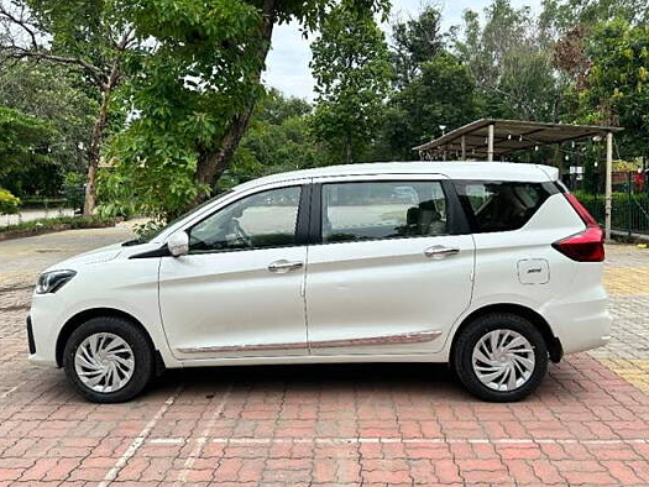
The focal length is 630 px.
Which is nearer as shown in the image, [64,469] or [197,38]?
[64,469]

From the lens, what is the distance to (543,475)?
3528 mm

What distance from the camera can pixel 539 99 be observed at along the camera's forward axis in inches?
1519

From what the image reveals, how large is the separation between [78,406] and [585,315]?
3768 mm

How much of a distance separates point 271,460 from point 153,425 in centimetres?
101

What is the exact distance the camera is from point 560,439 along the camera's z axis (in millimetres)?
4004

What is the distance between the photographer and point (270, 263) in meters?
4.53

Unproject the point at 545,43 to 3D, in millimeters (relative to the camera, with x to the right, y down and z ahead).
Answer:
(14476, -13065, 41122)

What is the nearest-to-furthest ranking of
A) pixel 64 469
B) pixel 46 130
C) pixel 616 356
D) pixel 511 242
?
pixel 64 469, pixel 511 242, pixel 616 356, pixel 46 130

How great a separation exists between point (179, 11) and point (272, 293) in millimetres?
4557

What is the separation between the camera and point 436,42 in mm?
51907

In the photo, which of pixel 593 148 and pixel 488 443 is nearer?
pixel 488 443

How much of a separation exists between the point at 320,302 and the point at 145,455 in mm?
1512

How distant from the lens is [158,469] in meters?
3.68

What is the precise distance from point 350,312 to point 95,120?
25.1 metres

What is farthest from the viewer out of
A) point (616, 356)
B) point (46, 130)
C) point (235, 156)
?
point (46, 130)

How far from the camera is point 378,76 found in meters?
46.9

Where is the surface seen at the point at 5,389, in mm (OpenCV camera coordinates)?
(-2610, 1197, 5220)

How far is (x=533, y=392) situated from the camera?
4.80m

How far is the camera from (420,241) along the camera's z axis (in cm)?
455

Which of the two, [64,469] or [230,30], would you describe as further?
[230,30]

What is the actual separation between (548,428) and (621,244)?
13469 millimetres

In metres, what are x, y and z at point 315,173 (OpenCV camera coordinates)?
(-0.07, -0.53, 4.82)
